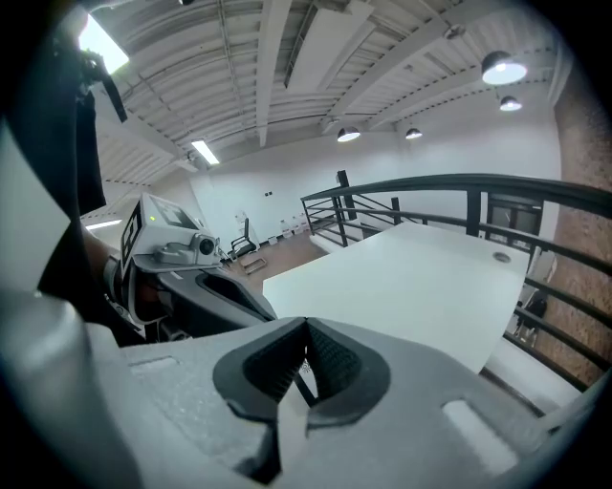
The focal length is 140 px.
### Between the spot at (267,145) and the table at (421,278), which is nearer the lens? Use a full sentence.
Measured from the camera, the closer of the table at (421,278) and the spot at (267,145) is the table at (421,278).

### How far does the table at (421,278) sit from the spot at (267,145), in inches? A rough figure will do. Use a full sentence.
The direct distance between the spot at (267,145) and the table at (421,278) works out to 165in.

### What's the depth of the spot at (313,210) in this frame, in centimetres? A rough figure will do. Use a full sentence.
Seen from the camera, the spot at (313,210) lies at a depth of 323cm.

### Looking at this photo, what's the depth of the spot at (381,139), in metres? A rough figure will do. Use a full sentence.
Along the camera's viewing axis, the spot at (381,139) is 3.73m out.

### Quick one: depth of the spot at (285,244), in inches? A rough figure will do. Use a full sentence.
From the lens, the spot at (285,244) is about 139in away.

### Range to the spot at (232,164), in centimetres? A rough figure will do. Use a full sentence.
The spot at (232,164) has a depth from the camera of 318cm.

